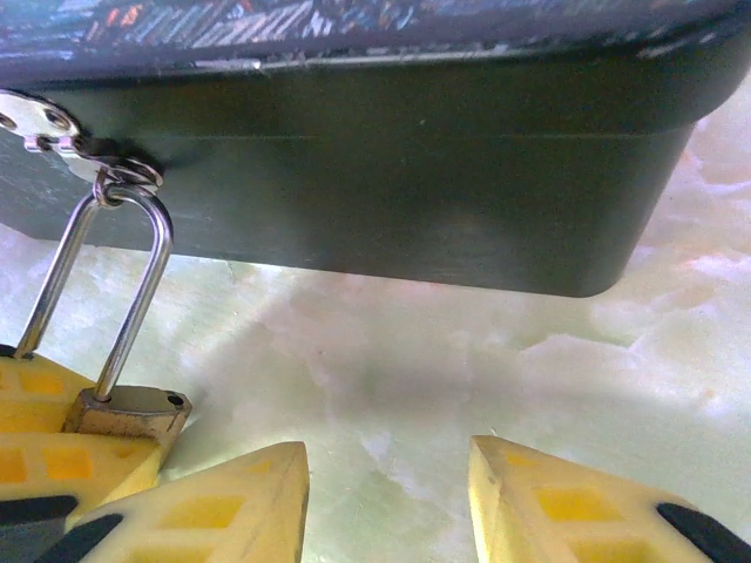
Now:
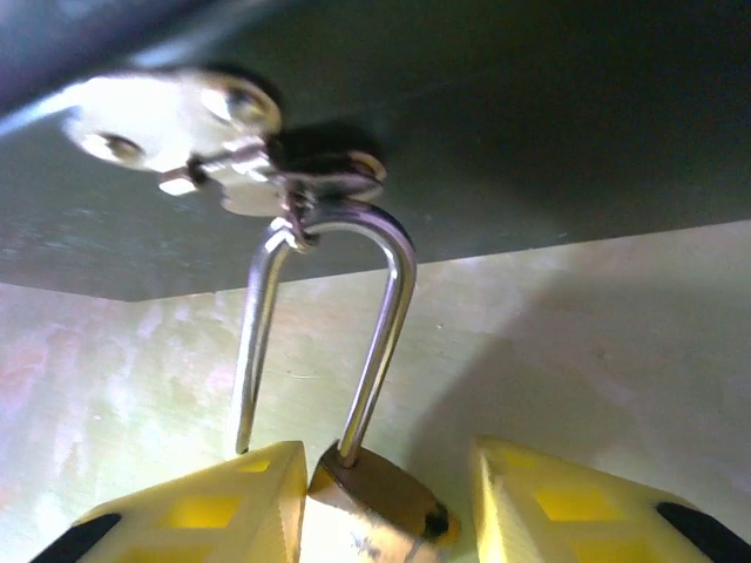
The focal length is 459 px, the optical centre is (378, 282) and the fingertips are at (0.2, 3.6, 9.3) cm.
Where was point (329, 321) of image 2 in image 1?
[168, 294]
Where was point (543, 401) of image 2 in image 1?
[278, 376]
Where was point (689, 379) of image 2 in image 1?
[363, 376]
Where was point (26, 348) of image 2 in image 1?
out of view
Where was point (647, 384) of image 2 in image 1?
[339, 375]
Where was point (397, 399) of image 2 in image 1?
[193, 358]
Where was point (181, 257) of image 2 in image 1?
[62, 204]
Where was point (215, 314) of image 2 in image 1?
[92, 272]
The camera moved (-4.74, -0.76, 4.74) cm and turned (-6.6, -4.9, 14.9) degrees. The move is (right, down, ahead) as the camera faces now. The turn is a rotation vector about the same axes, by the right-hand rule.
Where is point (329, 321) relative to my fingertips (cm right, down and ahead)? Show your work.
In image 1: (168, 294)
Lens distortion: small
With the camera's turn undone = (168, 294) rotated by (6.6, 4.9, -14.9) degrees = (217, 289)
Shift in x = 217 − 329 = -112 px
Pixels from centre = 217 − 378 = -161 px
Depth = (focal length × move right − pixels from centre × move ahead) / shift = (459 × (-4.74) − (-161) × 4.74) / (-112) = (-2175.66 − (-763.14)) / (-112) = -1412.52 / (-112) = 12.6 cm
Right of the camera = (x − centre x) × depth / focal length = (329 − 378) × 12.6 / 459 = -1.3 cm
Down from the camera = (y − centre y) × depth / focal length = (321 − 282) × 12.6 / 459 = 1.1 cm
Offset = (right, down, depth) − fingertips = (-1.3, 1.1, 12.6) − (0.2, 3.6, 9.3) = (-1.5, -2.5, 3.3) cm
Would the fingertips close on that exact spot? no
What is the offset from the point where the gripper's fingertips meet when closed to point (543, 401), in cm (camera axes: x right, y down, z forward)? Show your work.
In image 1: (278, 376)
Lens distortion: small
With the camera's turn undone = (278, 376) rotated by (6.6, 4.9, -14.9) degrees = (339, 338)
Shift in x = 339 − 543 = -204 px
Pixels from centre = 339 − 378 = -39 px
Depth = (focal length × move right − pixels from centre × move ahead) / shift = (459 × (-4.74) − (-39) × 4.74) / (-204) = (-2175.66 − (-184.86)) / (-204) = -1990.8 / (-204) = 9.8 cm
Right of the camera = (x − centre x) × depth / focal length = (543 − 378) × 9.8 / 459 = 3.5 cm
Down from the camera = (y − centre y) × depth / focal length = (401 − 282) × 9.8 / 459 = 2.5 cm
Offset = (right, down, depth) − fingertips = (3.5, 2.5, 9.8) − (0.2, 3.6, 9.3) = (3.3, -1.1, 0.5) cm
Would the fingertips close on that exact spot? maybe
